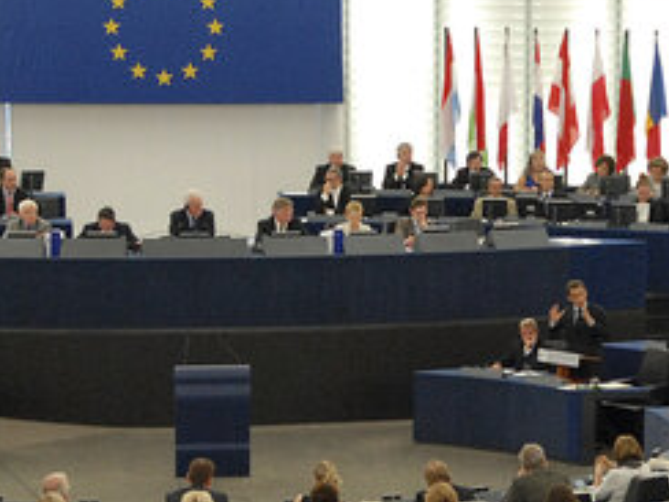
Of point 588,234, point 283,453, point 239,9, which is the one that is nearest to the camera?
point 283,453

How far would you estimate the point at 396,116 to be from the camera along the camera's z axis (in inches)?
1243

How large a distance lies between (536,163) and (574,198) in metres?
1.36

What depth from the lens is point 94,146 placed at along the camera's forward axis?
30498 millimetres

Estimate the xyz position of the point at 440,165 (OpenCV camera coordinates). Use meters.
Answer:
(1.51, -1.22, 31.38)

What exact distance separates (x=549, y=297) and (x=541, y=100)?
7.42 m

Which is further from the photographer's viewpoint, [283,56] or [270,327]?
[283,56]

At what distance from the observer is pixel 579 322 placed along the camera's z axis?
21.5m

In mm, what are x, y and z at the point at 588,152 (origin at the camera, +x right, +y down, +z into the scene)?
(3673, -1428, 31538)

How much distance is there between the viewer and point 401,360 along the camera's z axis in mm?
22591

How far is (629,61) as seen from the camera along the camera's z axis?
3038cm

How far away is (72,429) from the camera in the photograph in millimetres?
22333

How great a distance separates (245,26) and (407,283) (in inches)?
337

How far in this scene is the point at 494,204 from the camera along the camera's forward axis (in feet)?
84.4

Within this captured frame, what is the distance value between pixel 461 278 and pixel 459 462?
2.61 m

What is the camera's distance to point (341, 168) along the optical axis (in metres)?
27.0

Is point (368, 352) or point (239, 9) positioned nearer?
point (368, 352)

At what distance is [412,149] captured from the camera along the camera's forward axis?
3055 cm

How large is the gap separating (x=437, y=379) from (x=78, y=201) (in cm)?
1037

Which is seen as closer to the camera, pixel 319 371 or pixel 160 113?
pixel 319 371

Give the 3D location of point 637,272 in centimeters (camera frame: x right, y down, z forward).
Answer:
(333, 25, 2393)

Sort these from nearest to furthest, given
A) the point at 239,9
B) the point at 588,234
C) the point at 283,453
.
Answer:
1. the point at 283,453
2. the point at 588,234
3. the point at 239,9

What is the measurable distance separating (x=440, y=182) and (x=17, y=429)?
384 inches
